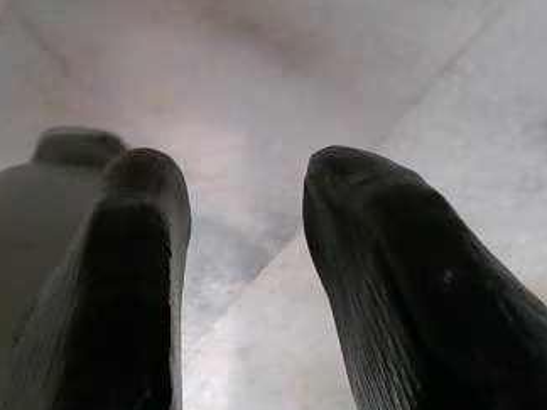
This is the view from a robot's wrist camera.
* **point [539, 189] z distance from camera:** 689 millimetres.
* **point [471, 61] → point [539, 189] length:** 138 millimetres.
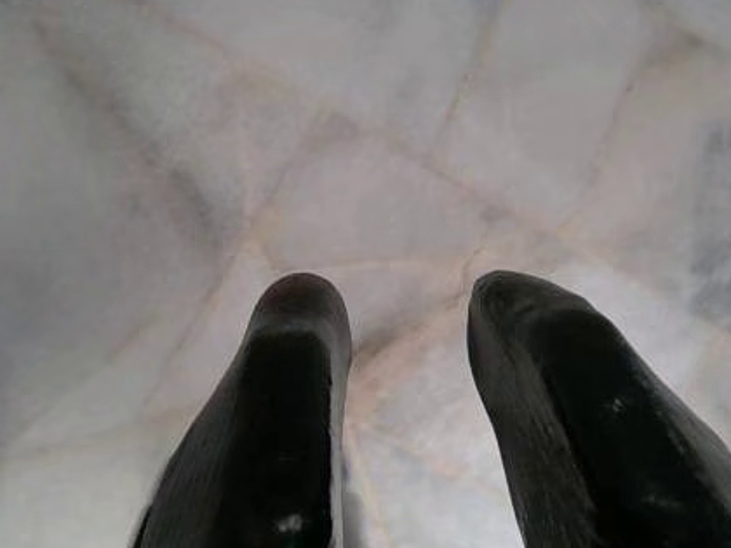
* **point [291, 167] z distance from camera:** 667 millimetres.
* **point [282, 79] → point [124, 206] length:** 196 millimetres.
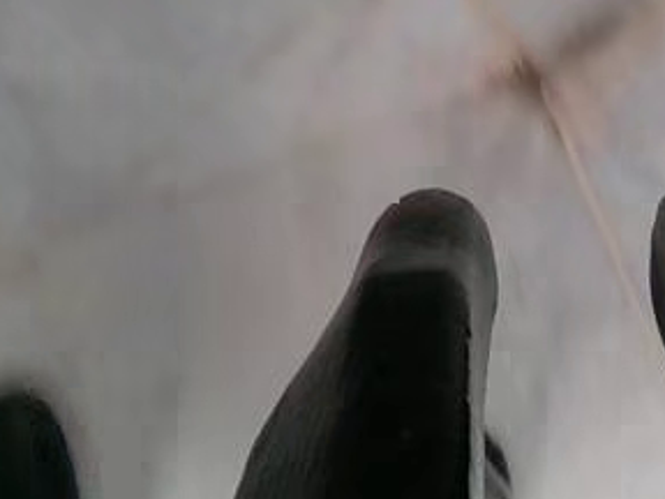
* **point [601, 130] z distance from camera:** 618 millimetres.
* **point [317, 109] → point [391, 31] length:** 76 millimetres.
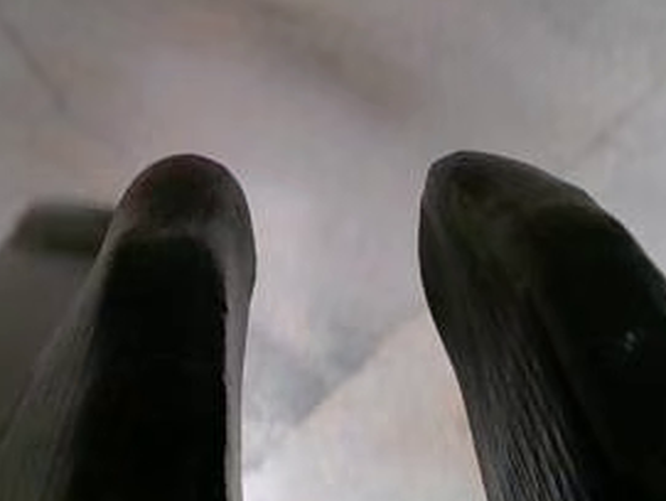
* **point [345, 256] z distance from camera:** 650 millimetres.
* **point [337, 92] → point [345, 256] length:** 107 millimetres.
